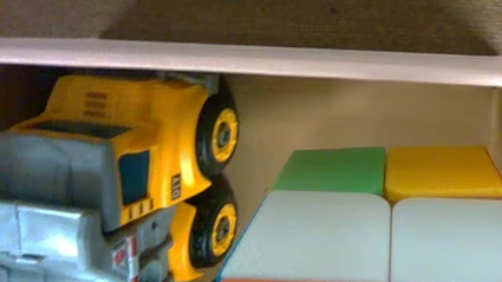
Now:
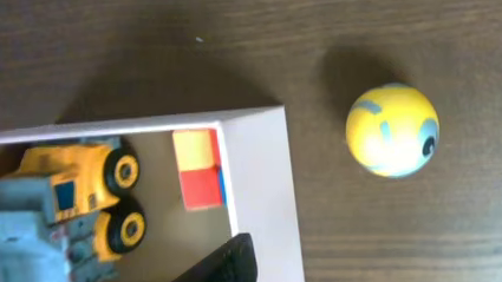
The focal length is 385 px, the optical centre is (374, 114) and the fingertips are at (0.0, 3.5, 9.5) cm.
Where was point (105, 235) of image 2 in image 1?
[188, 242]
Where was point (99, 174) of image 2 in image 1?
[190, 139]
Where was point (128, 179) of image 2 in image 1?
[225, 150]
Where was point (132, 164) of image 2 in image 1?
[232, 123]
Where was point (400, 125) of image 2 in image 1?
out of view
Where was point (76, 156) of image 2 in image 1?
[153, 103]
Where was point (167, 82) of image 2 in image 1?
out of view
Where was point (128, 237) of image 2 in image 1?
[217, 243]
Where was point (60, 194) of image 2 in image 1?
[127, 173]
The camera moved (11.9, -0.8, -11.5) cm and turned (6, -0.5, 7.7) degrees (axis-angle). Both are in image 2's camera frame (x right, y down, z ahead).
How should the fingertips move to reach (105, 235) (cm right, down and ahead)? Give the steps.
Same point in image 1: (188, 242)
Lens distortion: small
With the camera's turn undone = (188, 242) rotated by (-6, 0.5, -7.7) degrees = (206, 313)
Parallax in x = 206 − 105 = 101 px
Pixels from centre = 206 − 374 = -168 px
Depth = (focal length × move right − pixels from centre × move ahead) ÷ parallax = (385 × 11.9 − (-168) × (-11.5)) ÷ 101 = (4581.5 − 1932) ÷ 101 = 2649.5 ÷ 101 = 26.2 cm
Right of the camera ≈ -18.6 cm
Down from the camera ≈ 8.4 cm
Offset = (right, down, depth) − fingertips = (-18.6, 8.4, 26.2) − (0.0, 3.5, 9.5) = (-18.6, 4.9, 16.7) cm
Between the fingers? no
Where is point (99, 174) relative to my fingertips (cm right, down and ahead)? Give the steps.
Same point in image 1: (190, 139)
Lens distortion: small
With the camera's turn undone = (190, 139) rotated by (-6, 0.5, -7.7) degrees = (199, 204)
Parallax in x = 199 − 99 = 100 px
Pixels from centre = 199 − 374 = -175 px
Depth = (focal length × move right − pixels from centre × move ahead) ÷ parallax = (385 × 11.9 − (-175) × (-11.5)) ÷ 100 = (4581.5 − 2012.5) ÷ 100 = 2569 ÷ 100 = 25.7 cm
Right of the camera ≈ -18.6 cm
Down from the camera ≈ 4.1 cm
Offset = (right, down, depth) − fingertips = (-18.6, 4.1, 25.7) − (0.0, 3.5, 9.5) = (-18.6, 0.6, 16.2) cm
Between the fingers? no
